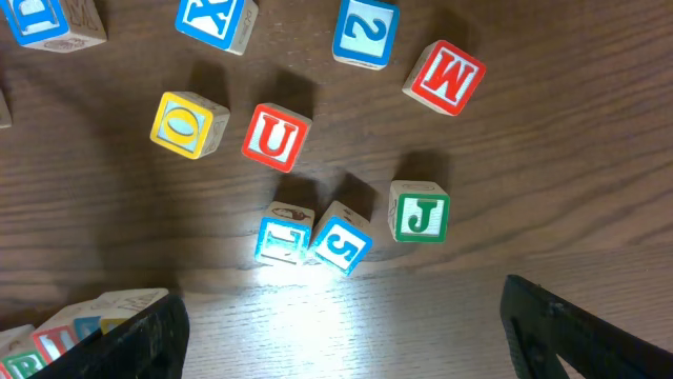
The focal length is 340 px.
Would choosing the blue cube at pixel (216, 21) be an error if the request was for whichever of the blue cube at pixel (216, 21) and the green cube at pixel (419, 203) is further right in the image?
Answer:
yes
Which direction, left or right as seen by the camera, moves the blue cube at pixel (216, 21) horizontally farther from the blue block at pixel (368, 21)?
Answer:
left
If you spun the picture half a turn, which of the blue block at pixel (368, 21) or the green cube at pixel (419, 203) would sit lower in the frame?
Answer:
the blue block
